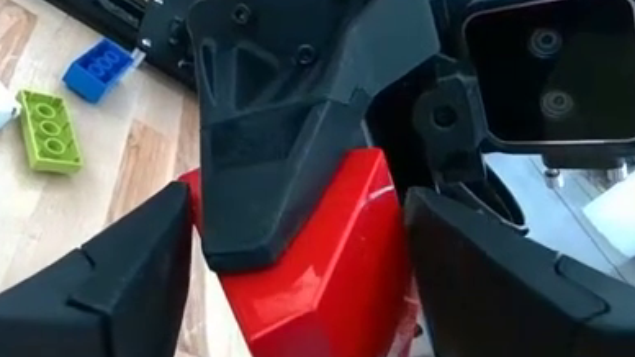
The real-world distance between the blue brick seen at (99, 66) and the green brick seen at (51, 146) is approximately 9.9 cm.
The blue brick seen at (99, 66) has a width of 3.3 cm.
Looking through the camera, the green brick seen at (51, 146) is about 34.8 cm away.
